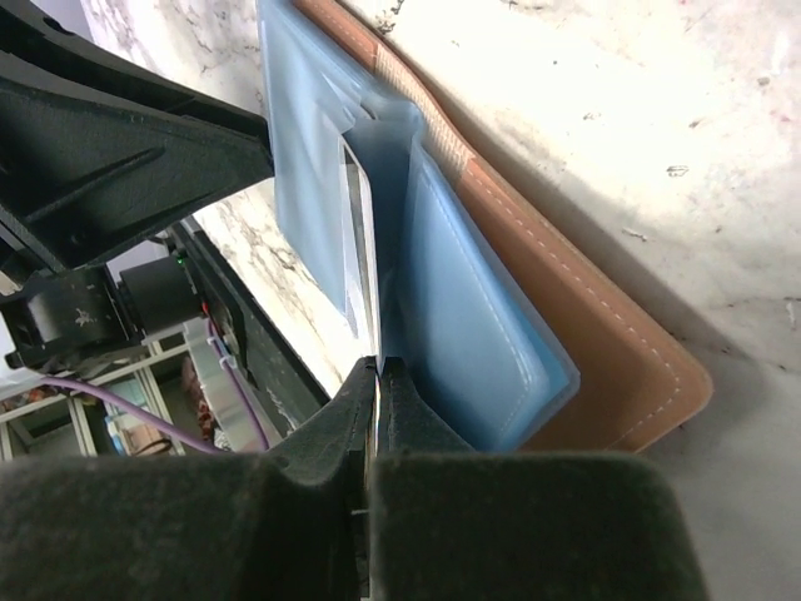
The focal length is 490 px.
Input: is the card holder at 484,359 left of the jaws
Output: No
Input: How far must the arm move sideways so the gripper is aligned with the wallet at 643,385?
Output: 4.8 cm right.
